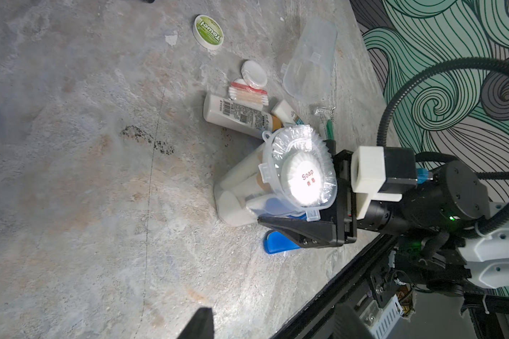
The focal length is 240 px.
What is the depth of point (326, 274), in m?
0.400
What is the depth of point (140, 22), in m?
0.304
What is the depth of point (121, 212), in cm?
25.2
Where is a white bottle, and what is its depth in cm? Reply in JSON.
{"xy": [228, 114], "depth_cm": 32.3}
